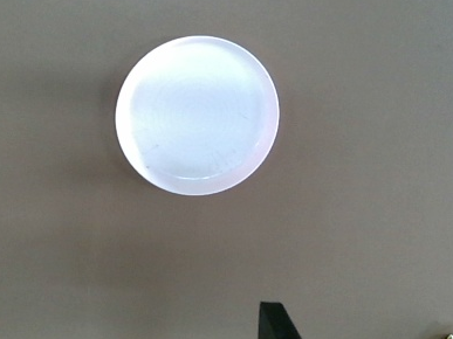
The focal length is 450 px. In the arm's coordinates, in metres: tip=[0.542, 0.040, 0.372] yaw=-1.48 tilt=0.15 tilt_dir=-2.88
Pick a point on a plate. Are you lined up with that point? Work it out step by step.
Plate: at (197, 110)
Going straight down, the gripper lands at: (138, 115)
Error right in the image: about 0.067 m
Error up in the image: about 0.005 m
Image right, in the arm's axes = (cos(yaw), sin(yaw)) = (cos(-1.48), sin(-1.48)) = (0.091, -0.996)
Image up, in the arm's axes = (-sin(yaw), cos(yaw)) = (0.996, 0.091)
Move = error right * image right + error up * image up = 0.067 * (0.091, -0.996) + 0.005 * (0.996, 0.091) = (0.011, -0.066) m
Target = tip + move = (0.542, 0.040) + (0.011, -0.066) = (0.553, -0.026) m
Distance to move = sqrt(0.011^2 + (-0.066)^2) = 0.067 m
Lined up (within 0.02 m)? 0.067 >= 0.02, so no
